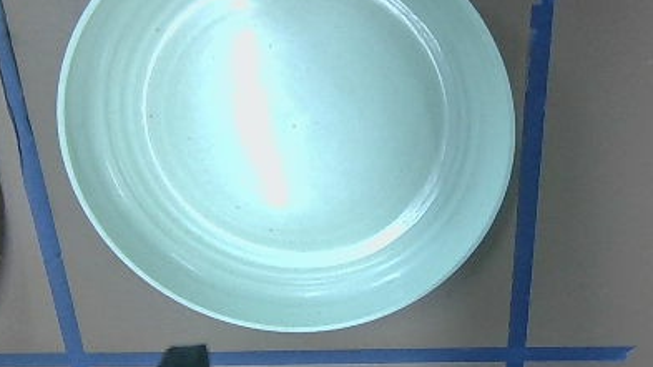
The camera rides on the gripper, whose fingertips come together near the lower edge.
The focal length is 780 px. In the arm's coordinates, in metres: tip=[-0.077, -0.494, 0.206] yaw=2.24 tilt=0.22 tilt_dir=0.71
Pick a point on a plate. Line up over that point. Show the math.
Plate: at (286, 107)
Spot straight below the gripper: (416, 70)
Offset right in the picture ≈ -0.059 m
Offset up in the picture ≈ -0.016 m
Picture right, in the arm's axes = (cos(yaw), sin(yaw)) = (cos(2.24), sin(2.24)) = (-0.620, 0.784)
Picture up, in the arm's axes = (-sin(yaw), cos(yaw)) = (-0.784, -0.620)
Move = offset right × picture right + offset up × picture up = -0.059 × (-0.620, 0.784) + (-0.016) × (-0.784, -0.620) = (0.049, -0.036) m
Goal = tip + move = (-0.077, -0.494) + (0.049, -0.036) = (-0.028, -0.530) m
Distance to move = √(0.049² + (-0.036)²) = 0.061 m
Lined up already (within 0.02 m)? 0.061 ≥ 0.02, so no
